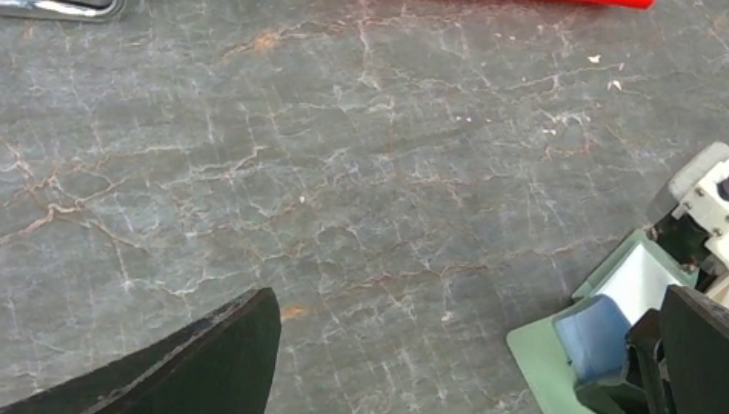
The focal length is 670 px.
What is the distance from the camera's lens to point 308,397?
0.35m

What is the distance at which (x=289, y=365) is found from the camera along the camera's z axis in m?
0.36

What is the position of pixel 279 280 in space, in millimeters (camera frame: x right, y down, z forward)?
(-45, 40, 374)

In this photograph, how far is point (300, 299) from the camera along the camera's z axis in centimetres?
37.2

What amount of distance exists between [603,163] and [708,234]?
21.5 cm

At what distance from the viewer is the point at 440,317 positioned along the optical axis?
0.38 metres

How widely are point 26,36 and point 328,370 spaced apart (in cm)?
24.4

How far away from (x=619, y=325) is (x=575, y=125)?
0.475 ft

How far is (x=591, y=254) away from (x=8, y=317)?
0.32 m

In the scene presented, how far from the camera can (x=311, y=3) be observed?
439 millimetres

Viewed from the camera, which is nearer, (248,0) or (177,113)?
(177,113)

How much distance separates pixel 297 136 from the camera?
40.5 centimetres

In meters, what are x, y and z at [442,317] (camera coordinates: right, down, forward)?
(0.045, 0.064, 0.382)

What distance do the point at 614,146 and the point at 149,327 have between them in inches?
12.26

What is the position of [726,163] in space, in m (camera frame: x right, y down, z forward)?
(0.141, -0.017, 0.241)

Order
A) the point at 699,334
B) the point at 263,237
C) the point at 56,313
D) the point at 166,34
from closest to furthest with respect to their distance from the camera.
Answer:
the point at 699,334 < the point at 56,313 < the point at 263,237 < the point at 166,34

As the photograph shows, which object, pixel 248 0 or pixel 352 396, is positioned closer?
pixel 352 396

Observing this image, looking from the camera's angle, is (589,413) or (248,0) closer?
(589,413)

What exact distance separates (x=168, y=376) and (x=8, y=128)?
322mm

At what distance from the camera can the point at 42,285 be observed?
13.90 inches

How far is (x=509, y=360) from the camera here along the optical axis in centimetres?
38.0

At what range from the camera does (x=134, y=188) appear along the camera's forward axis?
378 millimetres

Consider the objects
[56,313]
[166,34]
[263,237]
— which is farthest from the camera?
[166,34]
